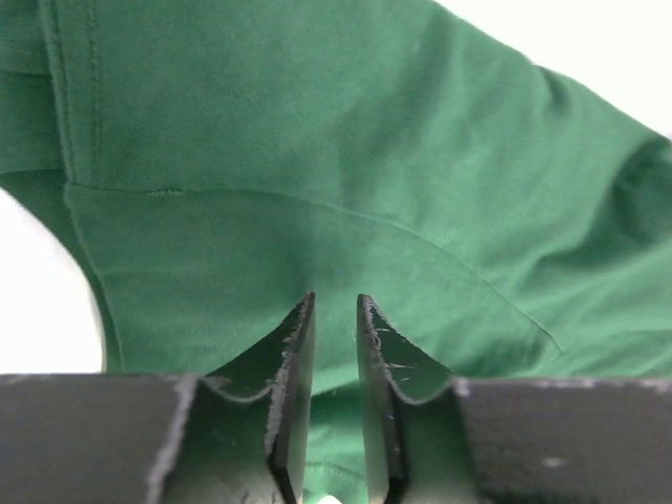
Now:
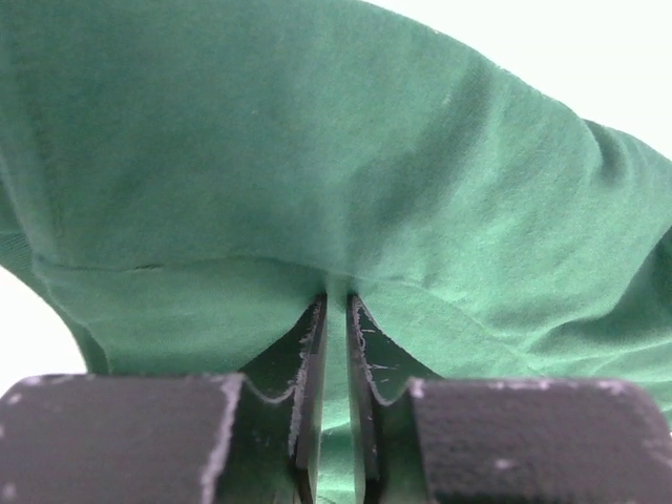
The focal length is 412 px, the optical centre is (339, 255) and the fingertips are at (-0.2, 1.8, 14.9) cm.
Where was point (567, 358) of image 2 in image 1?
[552, 293]
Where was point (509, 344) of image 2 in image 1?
[498, 286]
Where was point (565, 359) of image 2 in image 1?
[551, 295]
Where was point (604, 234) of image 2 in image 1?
[563, 161]
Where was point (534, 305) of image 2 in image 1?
[516, 238]
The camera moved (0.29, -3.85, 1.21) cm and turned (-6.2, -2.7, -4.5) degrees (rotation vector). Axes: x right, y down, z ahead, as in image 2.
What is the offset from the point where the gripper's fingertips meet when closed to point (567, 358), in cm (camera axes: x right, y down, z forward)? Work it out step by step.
In image 1: (552, 293)
Lens distortion: small
Without the rotation = (552, 293) rotated by (6.2, 2.7, 4.5) degrees = (574, 266)
Shift in y = 266 - 358 = -92 px
Pixels from centre = 266 - 255 = 11 px
Depth = (focal length · move down - pixels from centre · move ahead) / shift = (412 · (-3.85) - 11 · 1.21) / (-92) = (-1586.2 - 13.31) / (-92) = -1599.51 / (-92) = 17.4 cm
Right of the camera = (x - centre x) · depth / focal length = (567 - 339) · 17.4 / 412 = 9.6 cm
Down from the camera = (y - centre y) · depth / focal length = (358 - 255) · 17.4 / 412 = 4.3 cm
From the fingertips = (right, down, depth) - fingertips = (9.6, 4.3, 17.4) - (-0.2, 1.8, 14.9) = (9.8, 2.5, 2.5) cm
Between the fingers? no
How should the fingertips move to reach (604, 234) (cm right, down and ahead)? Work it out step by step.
In image 1: (563, 161)
Lens distortion: small
Without the rotation = (563, 161) rotated by (6.2, 2.7, 4.5) degrees = (605, 129)
Shift in y = 129 - 234 = -105 px
Pixels from centre = 129 - 255 = -126 px
Depth = (focal length · move down - pixels from centre · move ahead) / shift = (412 · (-3.85) - (-126) · 1.21) / (-105) = (-1586.2 - (-152.46)) / (-105) = -1433.74 / (-105) = 13.7 cm
Right of the camera = (x - centre x) · depth / focal length = (604 - 339) · 13.7 / 412 = 8.8 cm
Down from the camera = (y - centre y) · depth / focal length = (234 - 255) · 13.7 / 412 = -0.7 cm
From the fingertips = (right, down, depth) - fingertips = (8.8, -0.7, 13.7) - (-0.2, 1.8, 14.9) = (9.0, -2.5, -1.2) cm
Between the fingers? no
